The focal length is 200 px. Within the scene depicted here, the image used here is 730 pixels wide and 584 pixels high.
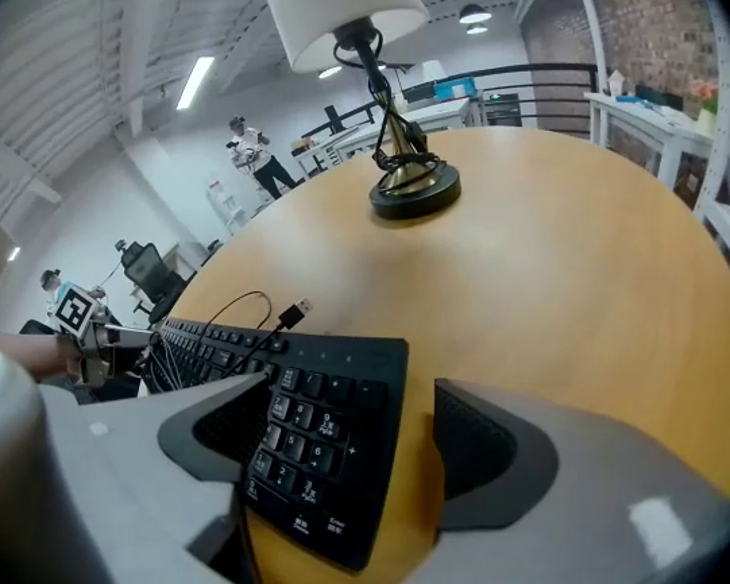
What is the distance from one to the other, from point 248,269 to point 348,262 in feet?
0.735

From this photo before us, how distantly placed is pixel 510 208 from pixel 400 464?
0.247m

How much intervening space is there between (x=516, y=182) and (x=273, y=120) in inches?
197.73

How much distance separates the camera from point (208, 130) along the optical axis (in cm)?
241.4

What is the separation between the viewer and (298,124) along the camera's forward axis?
142.19 inches

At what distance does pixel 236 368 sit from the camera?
14.5 centimetres

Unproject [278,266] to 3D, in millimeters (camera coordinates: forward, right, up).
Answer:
(297, -134, 39)

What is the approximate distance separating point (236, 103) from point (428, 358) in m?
5.073

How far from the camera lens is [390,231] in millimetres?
241

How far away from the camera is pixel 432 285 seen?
165mm

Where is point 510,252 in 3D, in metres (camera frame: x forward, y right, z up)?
(0.153, 0.125, 0.032)

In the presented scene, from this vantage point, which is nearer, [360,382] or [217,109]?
[360,382]

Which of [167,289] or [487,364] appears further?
[167,289]

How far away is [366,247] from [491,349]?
0.170 metres

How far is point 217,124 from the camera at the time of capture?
8.190 feet

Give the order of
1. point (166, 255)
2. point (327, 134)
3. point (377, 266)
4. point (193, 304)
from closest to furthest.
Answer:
point (377, 266), point (193, 304), point (166, 255), point (327, 134)

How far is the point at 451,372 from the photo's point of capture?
11.5 cm

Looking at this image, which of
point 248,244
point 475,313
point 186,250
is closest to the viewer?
point 475,313

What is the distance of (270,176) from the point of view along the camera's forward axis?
97.38 inches

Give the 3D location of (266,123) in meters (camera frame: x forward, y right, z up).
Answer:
(3.126, -1.991, 3.467)

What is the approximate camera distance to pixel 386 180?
0.260 m

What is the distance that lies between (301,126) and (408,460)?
545.4 centimetres

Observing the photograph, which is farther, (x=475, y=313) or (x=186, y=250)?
(x=186, y=250)
